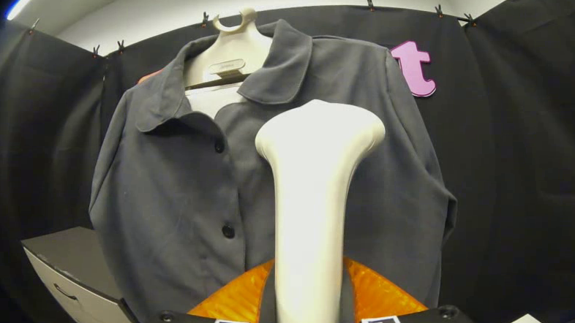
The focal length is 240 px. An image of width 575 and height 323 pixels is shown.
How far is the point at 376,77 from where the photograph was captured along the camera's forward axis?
217mm

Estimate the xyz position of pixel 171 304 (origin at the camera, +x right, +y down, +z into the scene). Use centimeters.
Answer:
(-15.3, 20.7, 21.5)

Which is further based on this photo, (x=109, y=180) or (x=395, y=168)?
(x=109, y=180)

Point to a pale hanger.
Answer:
(229, 53)

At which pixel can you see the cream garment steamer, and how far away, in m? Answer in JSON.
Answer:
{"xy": [312, 232], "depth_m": 0.114}

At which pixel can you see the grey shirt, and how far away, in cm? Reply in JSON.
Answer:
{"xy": [178, 196], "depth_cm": 22.8}

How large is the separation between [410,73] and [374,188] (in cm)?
74.4

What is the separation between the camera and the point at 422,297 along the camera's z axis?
0.544 ft

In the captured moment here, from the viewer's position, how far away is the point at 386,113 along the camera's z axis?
206 millimetres

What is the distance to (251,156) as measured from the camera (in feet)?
0.70

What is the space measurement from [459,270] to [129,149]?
3.502 feet

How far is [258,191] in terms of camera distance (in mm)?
213

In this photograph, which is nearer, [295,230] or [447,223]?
[295,230]

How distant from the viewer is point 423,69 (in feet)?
2.37

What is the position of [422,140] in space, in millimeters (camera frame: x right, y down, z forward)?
(125, -22, 193)

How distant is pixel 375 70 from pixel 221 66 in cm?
18.5

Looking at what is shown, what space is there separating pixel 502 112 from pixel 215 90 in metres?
0.98

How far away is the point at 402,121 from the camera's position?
20.2 cm

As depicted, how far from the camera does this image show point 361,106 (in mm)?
213

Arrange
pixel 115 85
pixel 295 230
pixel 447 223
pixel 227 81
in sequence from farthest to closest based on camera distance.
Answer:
pixel 115 85 > pixel 227 81 > pixel 447 223 > pixel 295 230

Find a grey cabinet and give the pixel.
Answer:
(75, 283)
